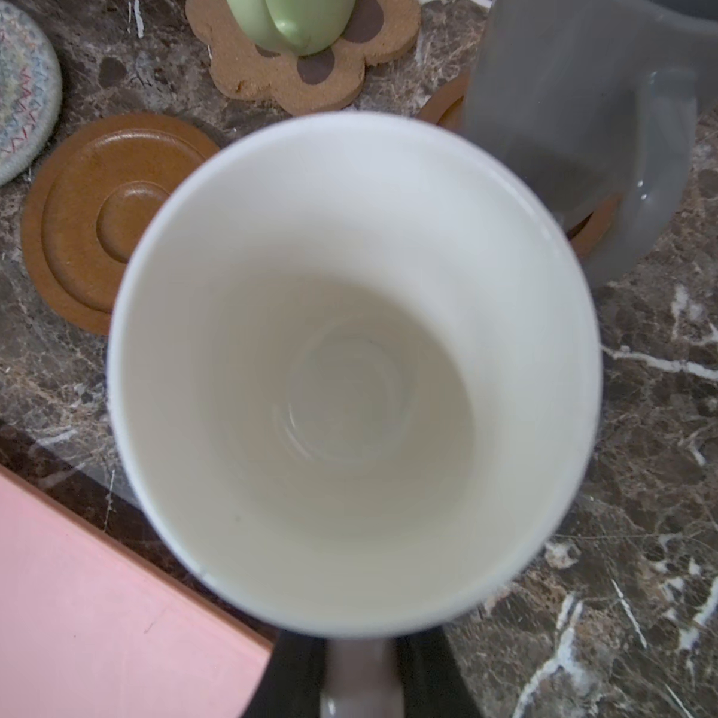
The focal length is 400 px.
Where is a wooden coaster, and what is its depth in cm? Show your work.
Position in the image: (105, 183)
Endpoints: (44, 299), (156, 114)
Span in pixels = sqrt((156 - 44)^2 + (299 - 114)^2) = 216 px
True span: about 10.3 cm
Distance from the camera = focal length * true span / span in pixels = 400 * 10.3 / 216 = 19.1 cm
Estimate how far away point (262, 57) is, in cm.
21.6
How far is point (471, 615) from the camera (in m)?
0.186
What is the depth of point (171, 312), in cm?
7.3
